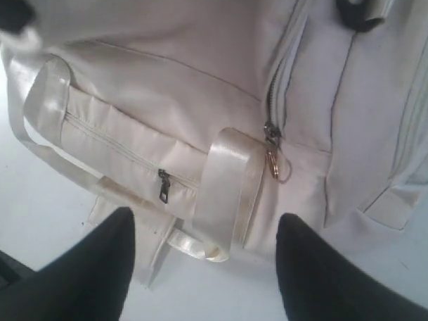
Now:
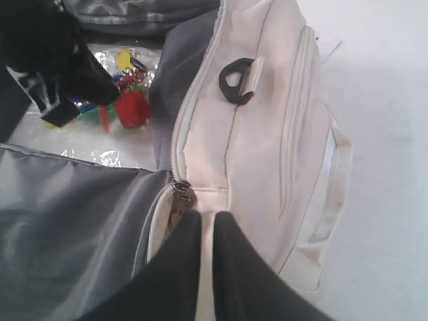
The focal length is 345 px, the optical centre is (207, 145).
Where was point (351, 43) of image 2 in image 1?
out of view
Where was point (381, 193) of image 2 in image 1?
out of view
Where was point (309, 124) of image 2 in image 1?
out of view
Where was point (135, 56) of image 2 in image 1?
out of view
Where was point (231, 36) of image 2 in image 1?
out of view
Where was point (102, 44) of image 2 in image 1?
out of view
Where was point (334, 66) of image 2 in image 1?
out of view
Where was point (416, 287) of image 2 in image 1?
out of view
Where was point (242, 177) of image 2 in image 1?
[350, 139]
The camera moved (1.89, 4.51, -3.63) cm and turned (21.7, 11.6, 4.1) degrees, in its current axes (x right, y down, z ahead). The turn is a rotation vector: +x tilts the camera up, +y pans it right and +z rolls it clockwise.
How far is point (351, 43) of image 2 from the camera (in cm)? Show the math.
Match in image 1: out of view, so can't triangulate
Depth by eye ~ 49.5 cm
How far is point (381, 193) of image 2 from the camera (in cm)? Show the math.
Match in image 1: out of view, so can't triangulate
Depth by eye ~ 37.6 cm
